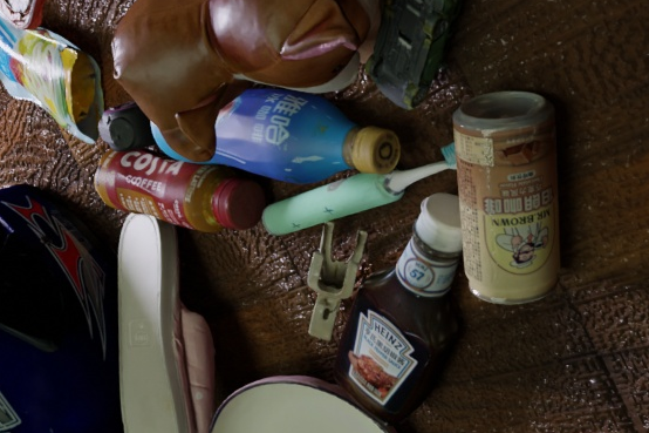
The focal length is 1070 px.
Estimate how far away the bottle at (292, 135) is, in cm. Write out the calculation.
Edges: (216, 121), (400, 157)
True span ≈ 13.3 cm
Span in pixels = sqrt((400 - 216)^2 + (157 - 121)^2) = 187 px
Distance = focal length * true span / span in pixels = 1070 * 13.3 / 187 = 76.1 cm
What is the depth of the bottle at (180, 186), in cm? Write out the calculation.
Edges: (95, 173), (264, 209)
True span ≈ 14.3 cm
Span in pixels = sqrt((264 - 95)^2 + (209 - 173)^2) = 173 px
Distance = focal length * true span / span in pixels = 1070 * 14.3 / 173 = 88.4 cm
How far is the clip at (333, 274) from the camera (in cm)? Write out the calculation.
Edges: (359, 230), (329, 341)
True span ≈ 8.7 cm
Span in pixels = sqrt((359 - 329)^2 + (341 - 230)^2) = 115 px
Distance = focal length * true span / span in pixels = 1070 * 8.7 / 115 = 80.9 cm
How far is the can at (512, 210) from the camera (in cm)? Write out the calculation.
Edges: (501, 91), (515, 304)
True span ≈ 12.7 cm
Span in pixels = sqrt((515 - 501)^2 + (304 - 91)^2) = 213 px
Distance = focal length * true span / span in pixels = 1070 * 12.7 / 213 = 63.8 cm
